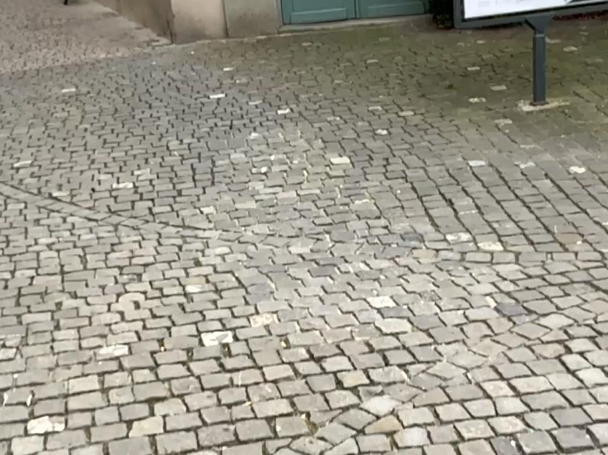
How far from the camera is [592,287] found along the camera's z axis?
393cm

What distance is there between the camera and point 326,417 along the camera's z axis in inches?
121

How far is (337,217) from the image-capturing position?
4.89m

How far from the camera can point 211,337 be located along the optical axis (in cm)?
365

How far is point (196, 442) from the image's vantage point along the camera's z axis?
2.97 meters

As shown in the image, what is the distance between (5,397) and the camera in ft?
10.7

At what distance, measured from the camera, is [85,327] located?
378cm

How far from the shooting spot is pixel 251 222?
4.89 metres

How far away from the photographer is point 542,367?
3315mm
